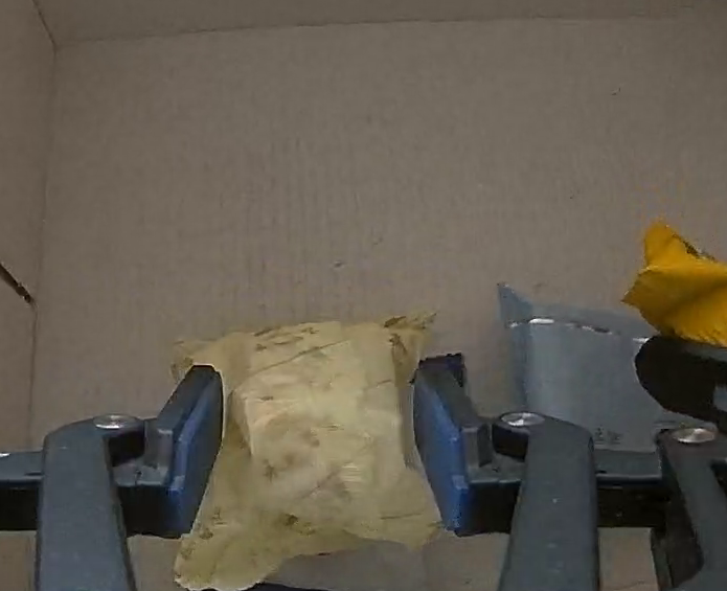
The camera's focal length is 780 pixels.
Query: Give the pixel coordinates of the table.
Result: not visible
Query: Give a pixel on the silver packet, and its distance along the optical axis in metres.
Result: column 569, row 359, 0.215 meters
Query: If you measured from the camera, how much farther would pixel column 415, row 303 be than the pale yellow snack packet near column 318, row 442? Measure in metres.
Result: 0.081 meters
